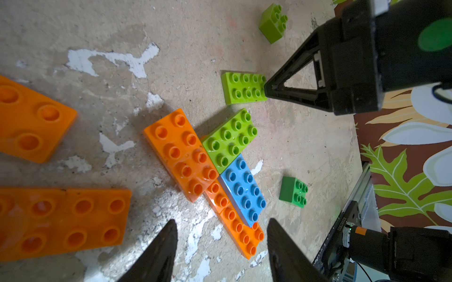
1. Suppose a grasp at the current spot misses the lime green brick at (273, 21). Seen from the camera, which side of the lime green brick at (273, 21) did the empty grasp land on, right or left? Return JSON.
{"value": "left"}
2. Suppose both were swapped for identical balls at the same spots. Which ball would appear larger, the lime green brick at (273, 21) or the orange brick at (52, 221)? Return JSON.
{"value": "the orange brick"}
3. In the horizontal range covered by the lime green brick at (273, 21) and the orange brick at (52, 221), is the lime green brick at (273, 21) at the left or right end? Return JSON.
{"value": "right"}
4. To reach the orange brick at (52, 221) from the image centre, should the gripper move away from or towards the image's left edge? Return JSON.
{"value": "towards"}
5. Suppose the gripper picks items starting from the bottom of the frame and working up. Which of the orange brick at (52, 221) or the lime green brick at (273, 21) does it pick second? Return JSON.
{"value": "the lime green brick"}
